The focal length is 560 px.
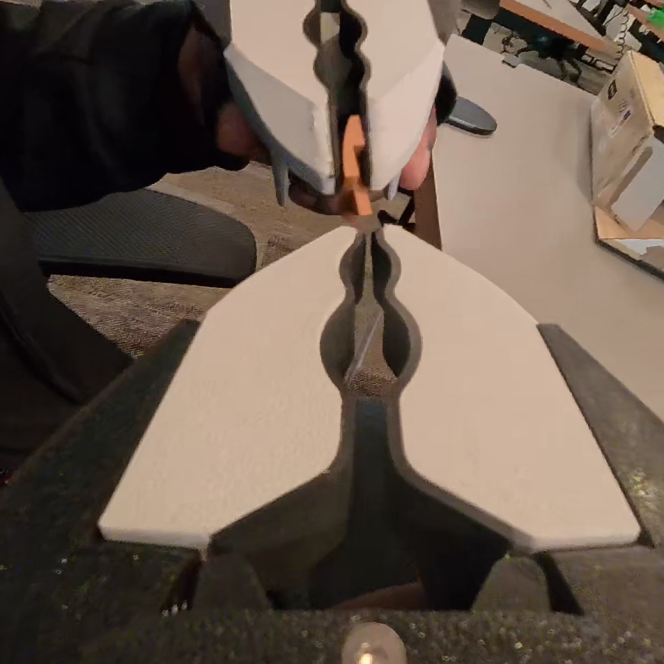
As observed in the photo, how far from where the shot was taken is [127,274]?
379 millimetres

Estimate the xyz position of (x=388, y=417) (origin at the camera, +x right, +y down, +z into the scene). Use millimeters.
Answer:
(9, 11, 80)

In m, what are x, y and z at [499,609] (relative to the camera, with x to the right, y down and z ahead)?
(0.018, 0.028, 0.059)

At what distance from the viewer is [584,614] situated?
5.9 centimetres

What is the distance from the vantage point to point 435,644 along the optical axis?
53 mm

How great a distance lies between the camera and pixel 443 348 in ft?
0.30

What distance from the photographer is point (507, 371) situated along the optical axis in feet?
0.28

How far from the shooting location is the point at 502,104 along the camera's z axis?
52.6 centimetres

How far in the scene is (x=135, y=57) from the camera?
0.28m

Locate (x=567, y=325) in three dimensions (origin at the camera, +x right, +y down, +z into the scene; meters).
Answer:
(0.133, -0.006, 0.304)

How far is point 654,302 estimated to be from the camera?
0.35 m

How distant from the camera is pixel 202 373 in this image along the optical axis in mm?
88
